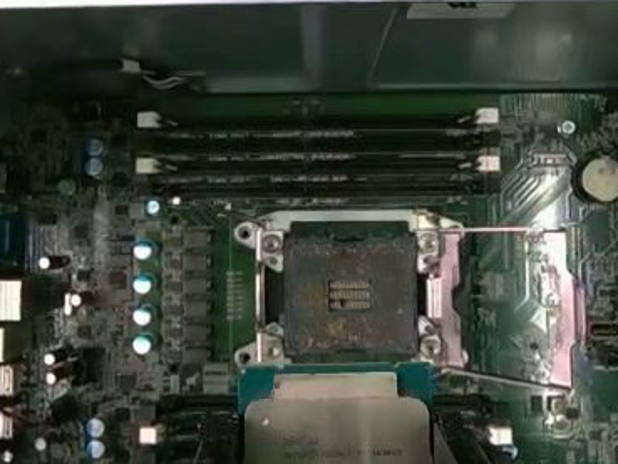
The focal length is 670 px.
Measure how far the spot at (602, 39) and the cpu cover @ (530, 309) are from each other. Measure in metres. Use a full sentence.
The estimated distance from the cpu cover @ (530, 309) to the spot at (602, 39) is 0.13 m.

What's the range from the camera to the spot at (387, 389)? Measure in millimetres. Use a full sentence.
The z-distance from the camera to the spot at (387, 389) is 157 mm.

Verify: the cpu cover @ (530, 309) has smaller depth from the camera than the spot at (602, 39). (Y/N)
N.

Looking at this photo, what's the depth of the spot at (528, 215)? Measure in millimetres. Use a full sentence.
From the viewpoint of this photo, the spot at (528, 215) is 301 mm away.

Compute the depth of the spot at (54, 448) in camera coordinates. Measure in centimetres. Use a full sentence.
Seen from the camera, the spot at (54, 448) lies at a depth of 30 cm.

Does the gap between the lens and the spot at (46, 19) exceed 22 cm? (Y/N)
N.

